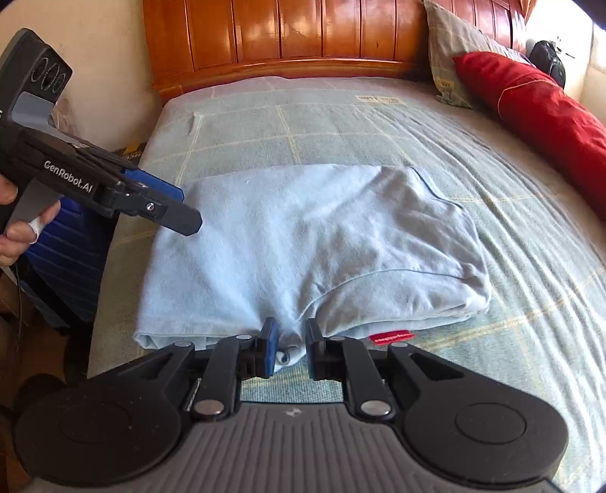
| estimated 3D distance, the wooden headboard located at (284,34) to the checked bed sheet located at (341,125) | 0.485 m |
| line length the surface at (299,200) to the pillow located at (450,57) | 0.832 m |
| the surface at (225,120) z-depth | 0.448 m |
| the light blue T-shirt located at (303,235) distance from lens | 0.225 m |
